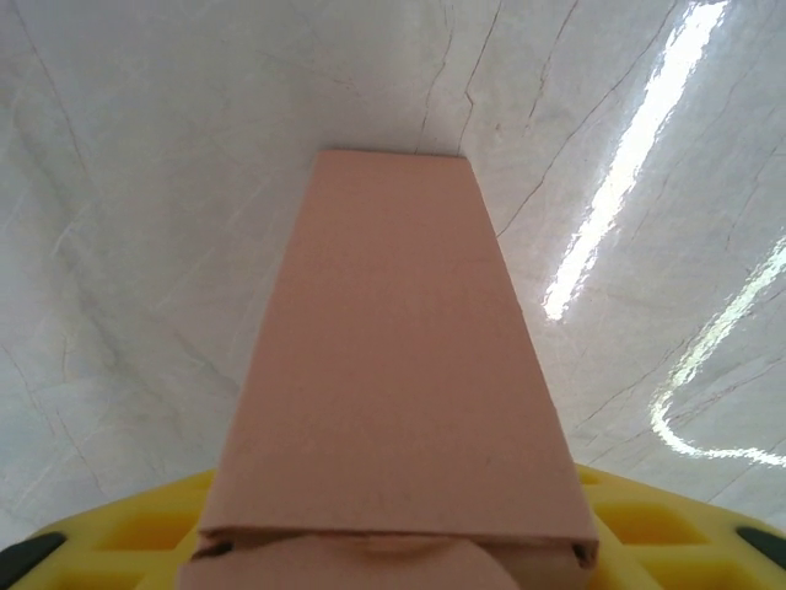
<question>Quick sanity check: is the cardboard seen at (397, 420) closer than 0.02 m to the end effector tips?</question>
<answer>no</answer>
